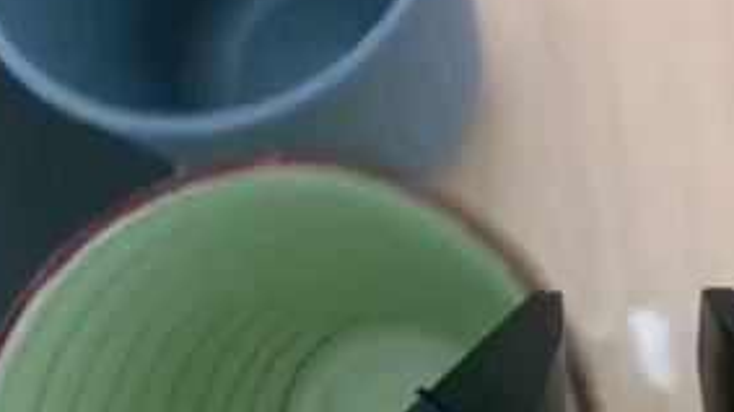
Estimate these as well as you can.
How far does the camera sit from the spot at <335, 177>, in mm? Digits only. 134
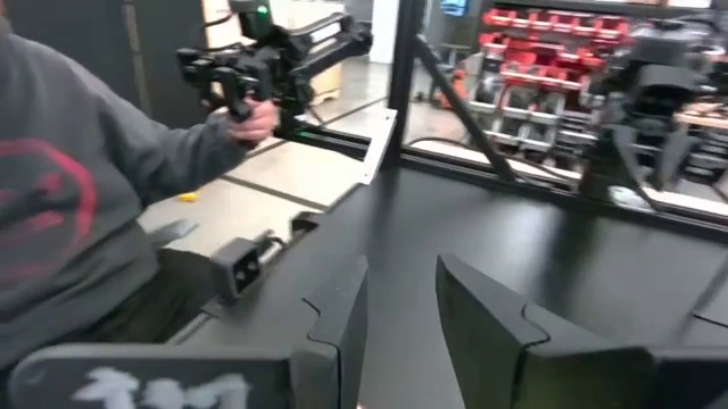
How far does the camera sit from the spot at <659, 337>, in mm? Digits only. 363
